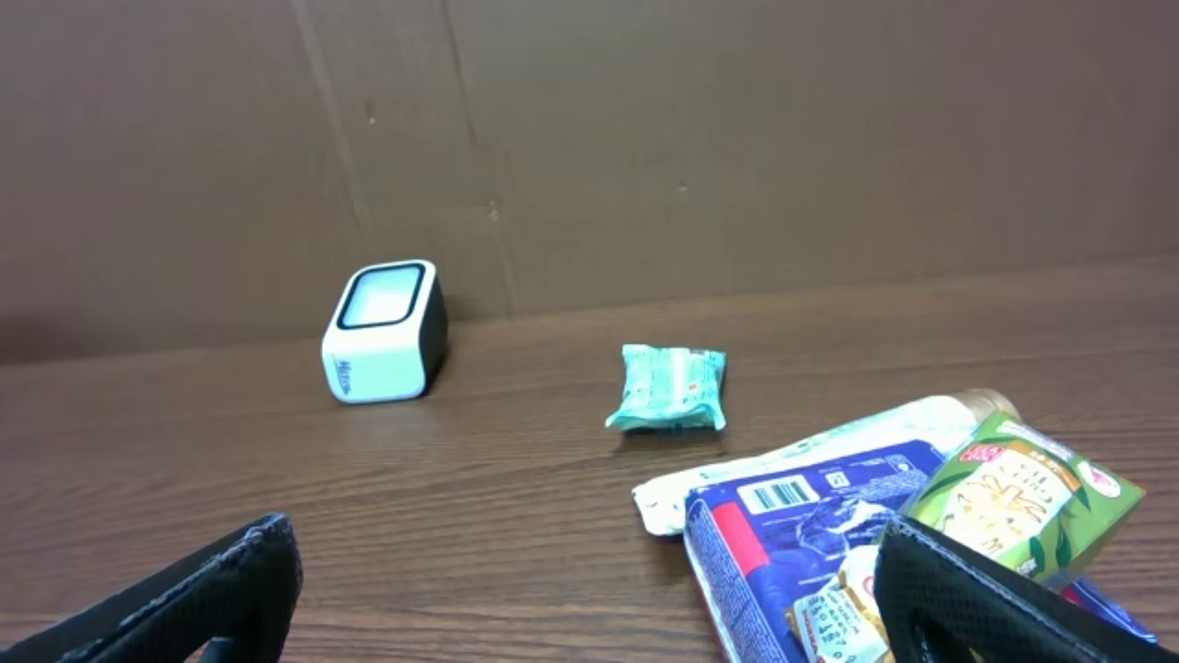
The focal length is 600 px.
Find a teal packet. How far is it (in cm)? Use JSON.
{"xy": [671, 389], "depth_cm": 42.4}
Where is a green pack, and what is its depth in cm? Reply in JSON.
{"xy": [1023, 496], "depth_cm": 19.8}
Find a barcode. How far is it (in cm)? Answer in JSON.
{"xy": [783, 496], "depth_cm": 27.1}
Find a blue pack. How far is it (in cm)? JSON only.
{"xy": [831, 535], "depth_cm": 24.2}
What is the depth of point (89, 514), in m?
0.443
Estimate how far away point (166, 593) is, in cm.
6.7
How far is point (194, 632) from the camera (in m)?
0.071
